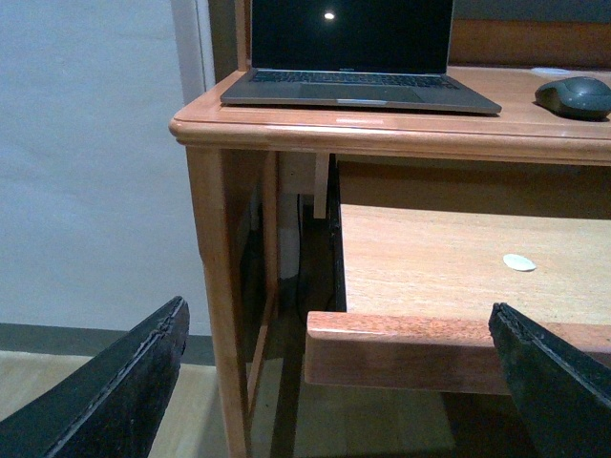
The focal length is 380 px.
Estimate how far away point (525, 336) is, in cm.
8.6
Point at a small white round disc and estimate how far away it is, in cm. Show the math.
Pixel: (520, 262)
Edges: (504, 262), (534, 262)
Size in the image = 534 - 504 = 30 px
True size: about 2.5 cm
Distance = focal length * true size / size in the image = 380 * 2.5 / 30 = 31.7 cm
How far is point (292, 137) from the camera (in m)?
0.347
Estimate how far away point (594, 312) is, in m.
0.264
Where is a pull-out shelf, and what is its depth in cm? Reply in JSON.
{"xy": [449, 277], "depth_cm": 29.2}
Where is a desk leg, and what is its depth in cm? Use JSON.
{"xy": [221, 287], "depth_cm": 46.3}
